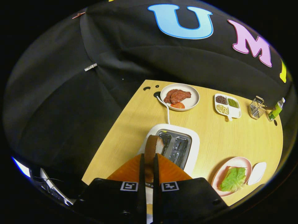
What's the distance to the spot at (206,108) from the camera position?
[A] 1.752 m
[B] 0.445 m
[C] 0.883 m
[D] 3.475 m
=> B
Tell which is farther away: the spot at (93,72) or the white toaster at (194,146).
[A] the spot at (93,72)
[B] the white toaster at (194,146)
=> A
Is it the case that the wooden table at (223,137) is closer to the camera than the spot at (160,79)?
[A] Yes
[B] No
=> A
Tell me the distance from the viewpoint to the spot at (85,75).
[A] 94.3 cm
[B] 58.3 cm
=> B
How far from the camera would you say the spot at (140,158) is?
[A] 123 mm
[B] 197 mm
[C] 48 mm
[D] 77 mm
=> A
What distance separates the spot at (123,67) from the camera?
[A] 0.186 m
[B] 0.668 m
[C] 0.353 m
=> B
